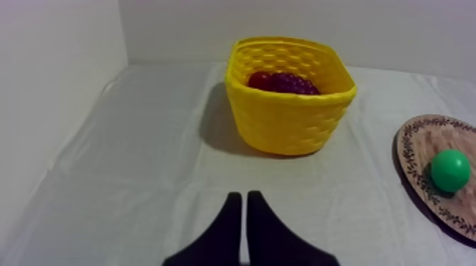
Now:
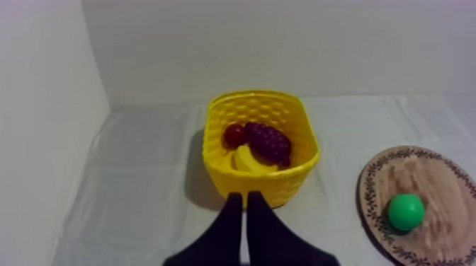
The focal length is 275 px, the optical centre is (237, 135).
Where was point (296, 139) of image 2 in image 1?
[326, 90]
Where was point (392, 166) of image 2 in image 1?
[428, 131]
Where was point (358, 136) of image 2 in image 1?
[390, 102]
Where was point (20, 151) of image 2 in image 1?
[23, 61]
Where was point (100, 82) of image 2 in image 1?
[121, 32]
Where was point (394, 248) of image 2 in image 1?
[441, 210]
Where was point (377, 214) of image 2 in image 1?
[418, 172]
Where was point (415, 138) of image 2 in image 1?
[449, 112]
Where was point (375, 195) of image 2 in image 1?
[413, 154]
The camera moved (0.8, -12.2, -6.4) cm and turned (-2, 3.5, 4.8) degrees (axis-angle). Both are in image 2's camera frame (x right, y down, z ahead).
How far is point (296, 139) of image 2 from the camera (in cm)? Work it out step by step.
Same point in image 1: (326, 90)
Lens distortion: too large to triangulate
Depth ≈ 54.8 cm
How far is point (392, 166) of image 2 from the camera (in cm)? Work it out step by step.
Same point in image 1: (428, 131)
Lens distortion: too large to triangulate
Depth ≈ 53.0 cm
